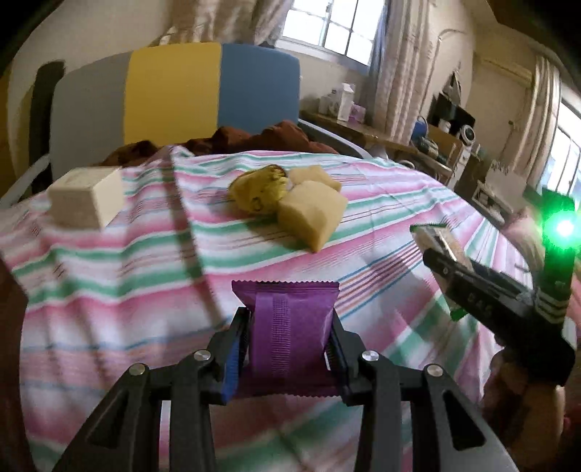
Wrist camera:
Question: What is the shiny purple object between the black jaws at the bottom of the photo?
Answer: It is a shiny purple plastic packet.

Question: Work out how much farther the spot at (260, 192) lies from the camera than the point at (330, 397) does. Report lengths in cm. No need to be exact.
Answer: 11 centimeters

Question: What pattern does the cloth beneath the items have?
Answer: The cloth has a striped pattern in pink, green and white.

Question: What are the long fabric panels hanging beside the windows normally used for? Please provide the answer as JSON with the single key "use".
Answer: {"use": "covering windows to block light and provide privacy"}

